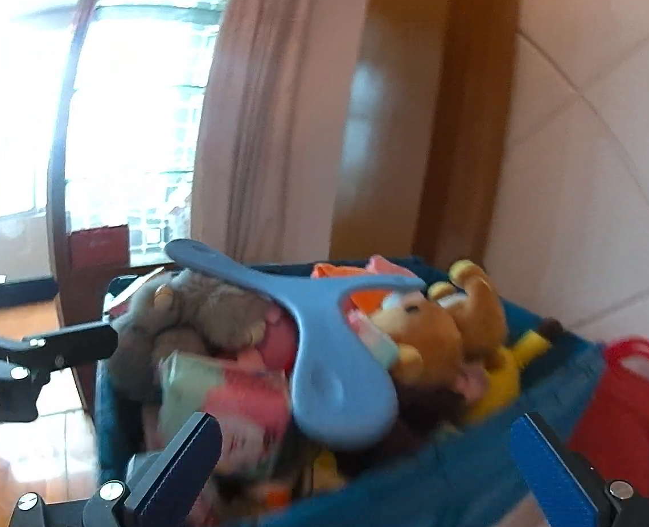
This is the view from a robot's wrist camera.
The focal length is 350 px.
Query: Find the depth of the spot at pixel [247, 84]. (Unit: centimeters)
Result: It's about 115.3 cm away.
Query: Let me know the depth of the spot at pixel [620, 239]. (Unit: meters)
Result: Around 0.477 m.
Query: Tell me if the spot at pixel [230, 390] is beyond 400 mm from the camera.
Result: No
